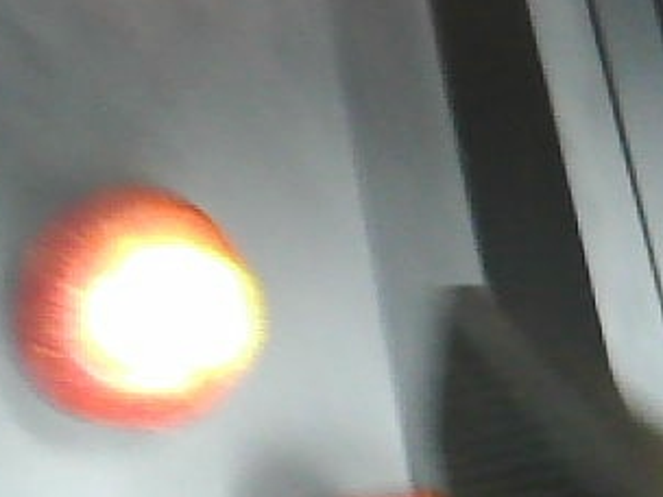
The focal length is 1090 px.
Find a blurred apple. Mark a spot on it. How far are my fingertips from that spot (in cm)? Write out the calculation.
Where the fingertips would meet: pixel (182, 377), depth ~ 12.0 cm
Blurred apple: pixel (138, 306), depth ~ 32.8 cm
Ahead = object depth - fingertip depth = 32.8 - 12.0 = 20.8 cm
Right of the fingertips ~ -1.3 cm
Down from the fingertips ~ 3.0 cm
Total distance = sqrt(ahead**2 + right**2 + down**2) = sqrt(20.8**2 + (-1.3)**2 + 3.0**2) = 21.1 cm
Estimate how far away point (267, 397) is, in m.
0.408
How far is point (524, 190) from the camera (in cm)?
41.3
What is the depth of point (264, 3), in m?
0.454
